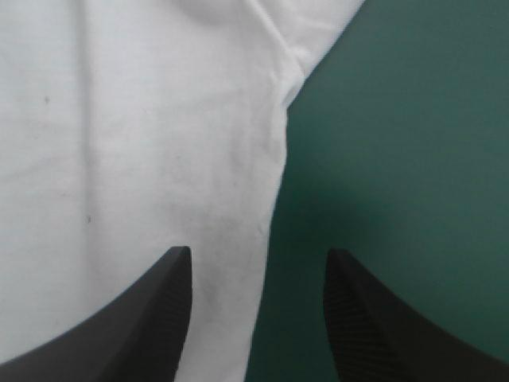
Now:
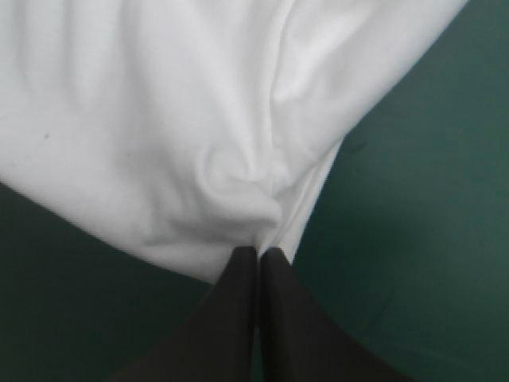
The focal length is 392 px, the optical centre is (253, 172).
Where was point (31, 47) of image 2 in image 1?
out of view
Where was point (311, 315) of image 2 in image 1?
on the gripper
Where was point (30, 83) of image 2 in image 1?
out of view
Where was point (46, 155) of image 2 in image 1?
out of view
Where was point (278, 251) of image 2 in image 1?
on the gripper
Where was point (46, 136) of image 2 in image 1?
out of view
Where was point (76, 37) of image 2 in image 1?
out of view
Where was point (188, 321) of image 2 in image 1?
on the gripper
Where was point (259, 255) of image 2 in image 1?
on the gripper
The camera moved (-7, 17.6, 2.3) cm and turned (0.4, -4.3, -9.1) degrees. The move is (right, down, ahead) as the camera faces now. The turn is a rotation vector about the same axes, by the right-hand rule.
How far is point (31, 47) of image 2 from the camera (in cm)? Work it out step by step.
Same point in image 1: out of view, so can't triangulate
Estimated depth ≈ 16.8 cm
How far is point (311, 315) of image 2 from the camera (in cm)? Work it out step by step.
Same point in image 1: it moves with the camera, so can't triangulate
Estimated depth ≈ 8.2 cm
